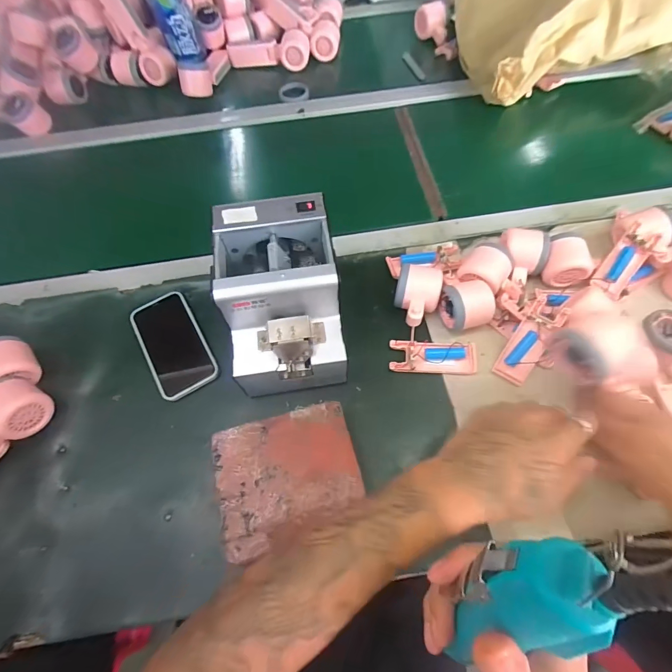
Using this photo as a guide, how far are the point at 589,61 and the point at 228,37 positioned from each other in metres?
0.684

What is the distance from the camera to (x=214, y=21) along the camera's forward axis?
735 mm

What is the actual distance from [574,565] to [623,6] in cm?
88.5

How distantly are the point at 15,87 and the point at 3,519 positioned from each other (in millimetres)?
699

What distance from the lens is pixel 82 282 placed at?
0.526 metres

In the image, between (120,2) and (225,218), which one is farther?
(120,2)

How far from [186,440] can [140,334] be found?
0.155 meters

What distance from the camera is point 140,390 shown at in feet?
1.494

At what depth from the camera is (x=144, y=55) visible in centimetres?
70.2

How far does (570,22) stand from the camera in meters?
0.627

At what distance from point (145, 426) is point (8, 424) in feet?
0.441

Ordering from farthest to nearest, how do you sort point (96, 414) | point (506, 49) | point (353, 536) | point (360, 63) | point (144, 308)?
point (360, 63)
point (506, 49)
point (144, 308)
point (96, 414)
point (353, 536)

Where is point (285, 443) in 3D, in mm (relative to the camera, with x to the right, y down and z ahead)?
(-54, 113, 394)

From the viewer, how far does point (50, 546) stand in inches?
15.53

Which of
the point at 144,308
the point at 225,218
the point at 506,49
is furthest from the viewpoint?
the point at 506,49

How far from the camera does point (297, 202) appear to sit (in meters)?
0.408

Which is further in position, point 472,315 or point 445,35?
point 445,35

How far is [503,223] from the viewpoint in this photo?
0.573 meters

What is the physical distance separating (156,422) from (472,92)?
767 mm

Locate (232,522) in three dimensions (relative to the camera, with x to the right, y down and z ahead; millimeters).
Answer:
(-102, 184, 368)

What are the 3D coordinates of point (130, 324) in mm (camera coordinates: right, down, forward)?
(-270, -16, 492)

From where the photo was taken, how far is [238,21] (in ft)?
2.467

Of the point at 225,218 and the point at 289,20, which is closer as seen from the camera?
the point at 225,218
